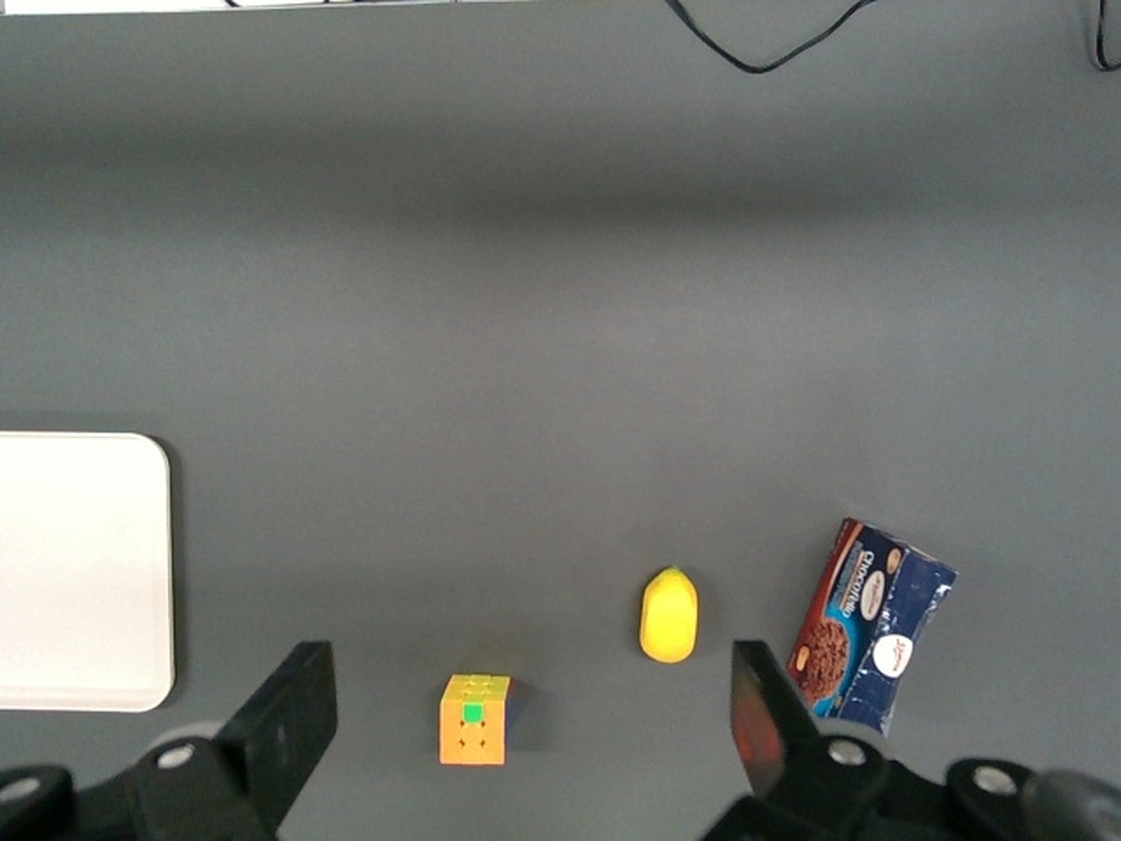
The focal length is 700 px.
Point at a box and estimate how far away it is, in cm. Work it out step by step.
Pixel: (881, 587)
Edge pixels: (825, 715), (903, 542)
Apparent size = √((903 - 825)² + (715 - 542)²) = 190 px
Real size ≈ 15.7 cm
Distance = focal length · real size / apparent size = 700 · 15.7 / 190 = 57.8 cm
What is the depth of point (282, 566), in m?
0.622
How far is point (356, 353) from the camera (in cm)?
60.6
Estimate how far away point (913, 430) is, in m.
0.595
